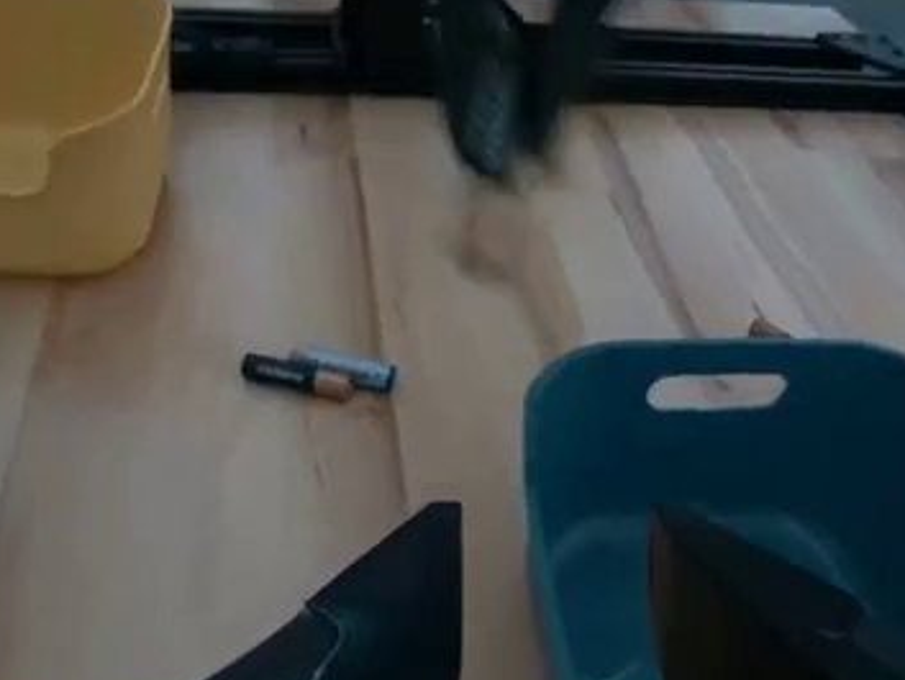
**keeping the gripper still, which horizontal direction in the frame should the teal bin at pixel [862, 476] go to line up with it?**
Left

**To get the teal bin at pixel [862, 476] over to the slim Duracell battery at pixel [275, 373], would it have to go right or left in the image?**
Left

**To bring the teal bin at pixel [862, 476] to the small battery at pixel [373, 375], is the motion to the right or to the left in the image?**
Left

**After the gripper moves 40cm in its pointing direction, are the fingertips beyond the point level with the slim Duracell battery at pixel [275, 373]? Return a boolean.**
True

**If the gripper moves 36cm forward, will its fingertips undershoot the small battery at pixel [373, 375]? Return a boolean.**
False

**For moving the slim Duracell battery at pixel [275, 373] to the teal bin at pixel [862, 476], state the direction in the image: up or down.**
Down

